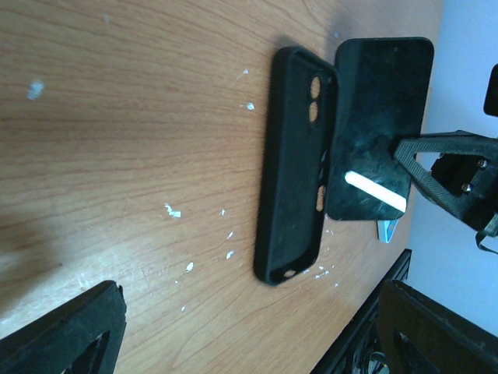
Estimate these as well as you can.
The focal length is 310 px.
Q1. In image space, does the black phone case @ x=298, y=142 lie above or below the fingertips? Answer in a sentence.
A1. The black phone case @ x=298, y=142 appears above the fingertips in the image.

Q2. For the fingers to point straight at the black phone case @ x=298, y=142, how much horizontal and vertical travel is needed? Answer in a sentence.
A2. Move 1.3 inches right and 0.5 inches up.

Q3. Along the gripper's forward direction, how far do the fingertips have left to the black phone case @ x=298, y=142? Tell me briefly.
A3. Approximately 5.1 inches.

